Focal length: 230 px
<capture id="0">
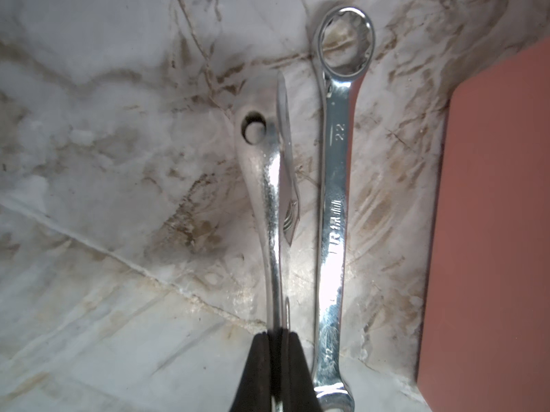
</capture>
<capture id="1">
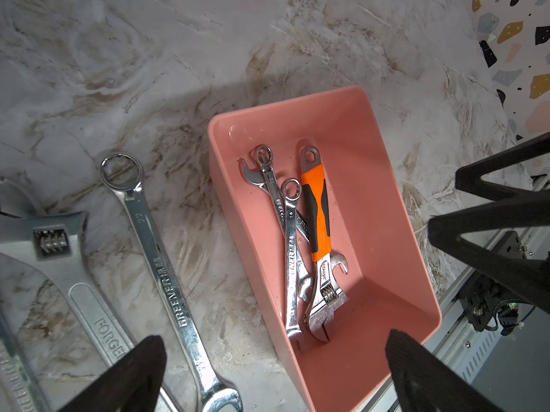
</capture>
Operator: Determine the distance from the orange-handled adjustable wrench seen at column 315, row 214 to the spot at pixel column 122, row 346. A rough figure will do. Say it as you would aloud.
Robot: twenty-one centimetres
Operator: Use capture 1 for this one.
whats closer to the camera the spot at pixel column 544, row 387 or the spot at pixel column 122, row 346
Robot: the spot at pixel column 122, row 346
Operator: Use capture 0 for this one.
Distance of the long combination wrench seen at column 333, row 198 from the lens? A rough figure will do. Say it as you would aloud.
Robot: fourteen centimetres
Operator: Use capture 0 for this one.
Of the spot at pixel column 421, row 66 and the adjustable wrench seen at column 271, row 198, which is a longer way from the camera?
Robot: the spot at pixel column 421, row 66
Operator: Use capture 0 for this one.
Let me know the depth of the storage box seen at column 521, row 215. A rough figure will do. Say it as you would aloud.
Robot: ten centimetres
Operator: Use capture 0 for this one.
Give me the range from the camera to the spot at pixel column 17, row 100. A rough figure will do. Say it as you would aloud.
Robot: eleven centimetres
